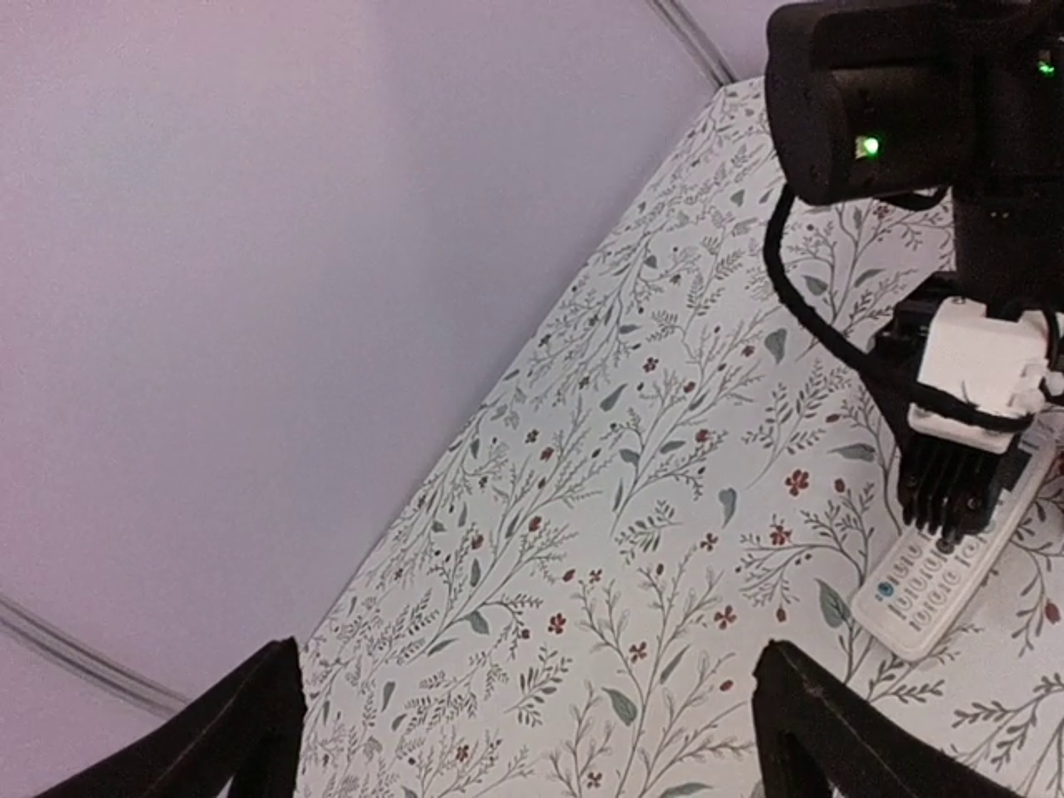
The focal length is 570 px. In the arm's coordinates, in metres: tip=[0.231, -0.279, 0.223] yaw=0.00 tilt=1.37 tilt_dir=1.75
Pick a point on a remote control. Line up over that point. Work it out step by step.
Remote control: pixel (918, 591)
Spot straight below the gripper: (836, 766)
Error right in the image ≈ 0.066 m
Error up in the image ≈ 0.063 m
Image right, in the arm's axes = (cos(yaw), sin(yaw)) = (cos(0.00), sin(0.00)) = (1.000, 0.000)
Image up, in the arm's axes = (-sin(yaw), cos(yaw)) = (0.000, 1.000)
Move = error right × image right + error up × image up = 0.066 × (1.000, 0.000) + 0.063 × (0.000, 1.000) = (0.066, 0.063) m
Target = tip + move = (0.231, -0.279) + (0.066, 0.063) = (0.297, -0.216) m
Distance to move = √(0.066² + 0.063²) = 0.091 m
Lined up before moving (within 0.02 m)? 0.091 ≥ 0.02, so no
